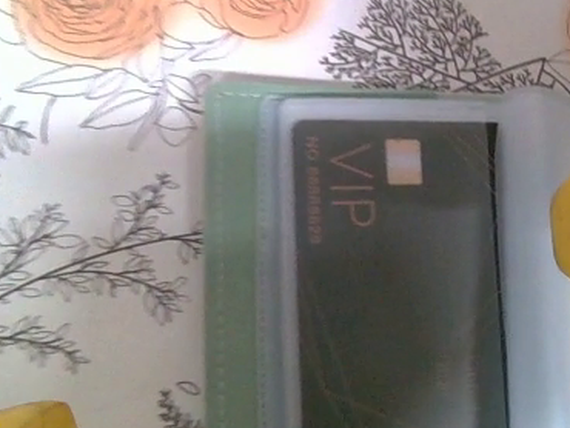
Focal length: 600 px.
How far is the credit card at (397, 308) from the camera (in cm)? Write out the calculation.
Physical size ≈ 4.8 cm
Endpoints: (298, 313), (499, 304)
Size in pixels = √((499 - 298)² + (313 - 304)²) = 201 px
Depth = focal length × physical size / size in pixels = 600 × 4.8 / 201 = 14.3 cm
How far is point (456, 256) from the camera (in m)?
0.143
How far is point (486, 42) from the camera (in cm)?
16.5
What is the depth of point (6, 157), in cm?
14.0
